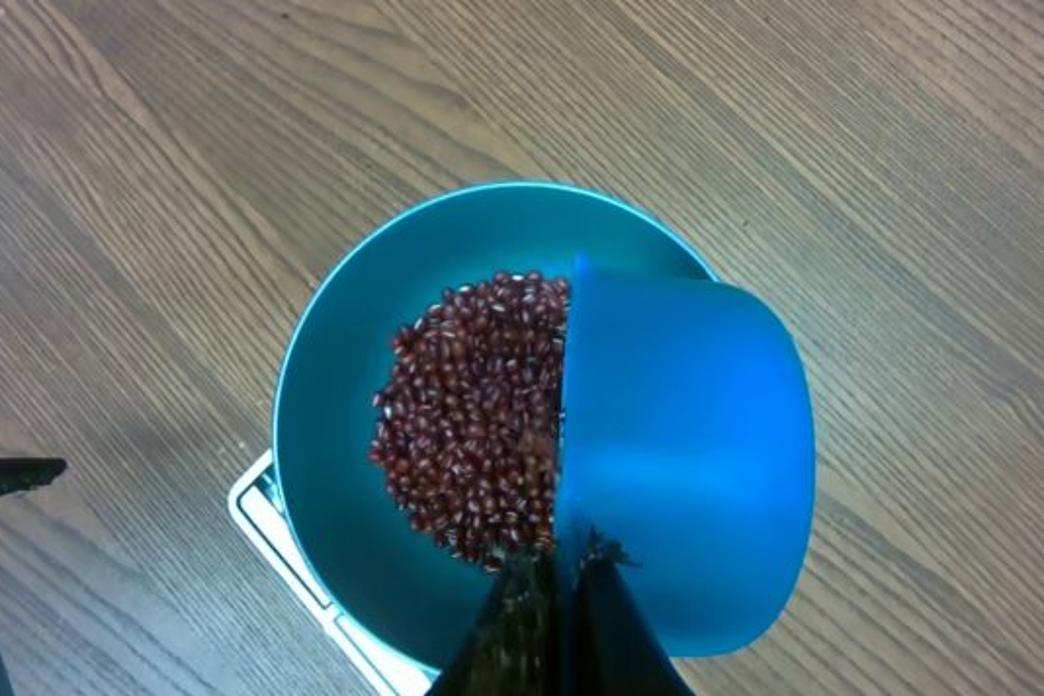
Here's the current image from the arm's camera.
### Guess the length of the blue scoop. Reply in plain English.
I'd guess 6.6 cm.

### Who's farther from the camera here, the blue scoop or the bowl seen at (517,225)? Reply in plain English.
It's the bowl.

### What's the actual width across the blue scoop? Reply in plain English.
4.1 cm

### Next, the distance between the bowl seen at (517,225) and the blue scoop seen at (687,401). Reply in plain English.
Approximately 15.6 cm.

